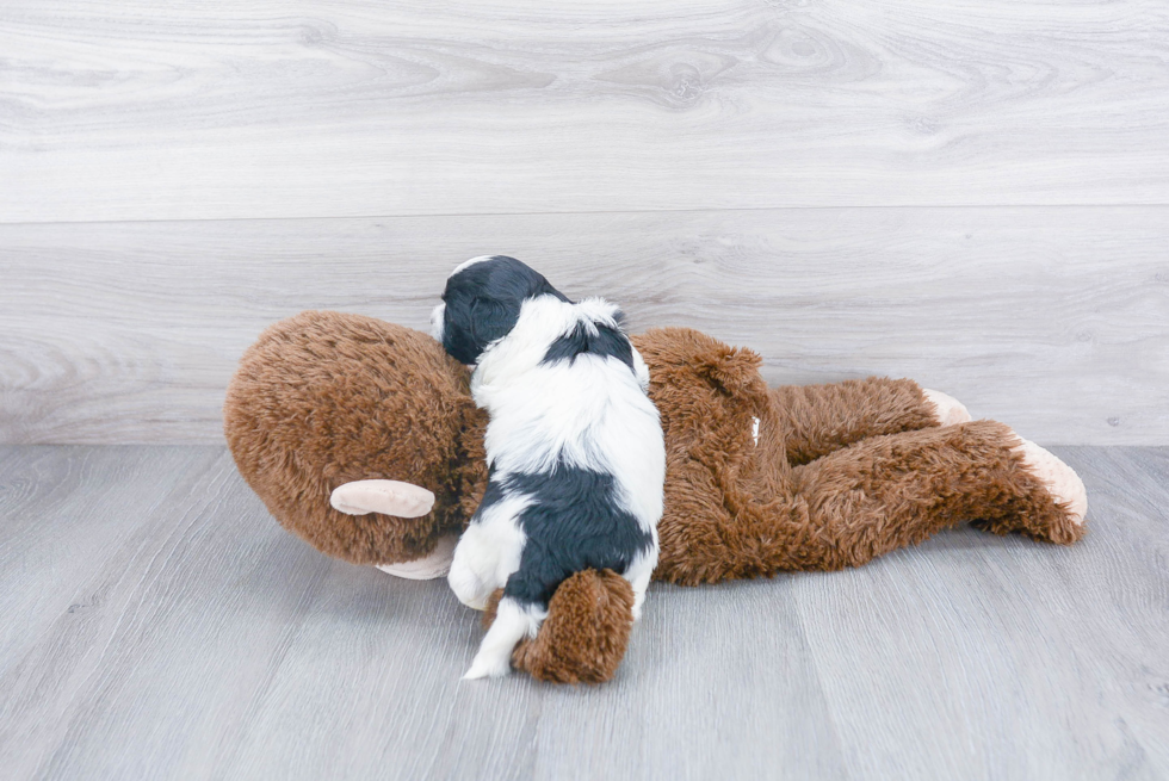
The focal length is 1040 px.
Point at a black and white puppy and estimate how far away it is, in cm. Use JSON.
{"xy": [549, 448], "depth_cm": 70.4}
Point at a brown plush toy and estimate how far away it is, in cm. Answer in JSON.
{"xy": [725, 472], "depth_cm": 78.9}
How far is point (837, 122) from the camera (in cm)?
88.2
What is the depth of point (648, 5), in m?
0.858
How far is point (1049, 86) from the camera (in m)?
0.873
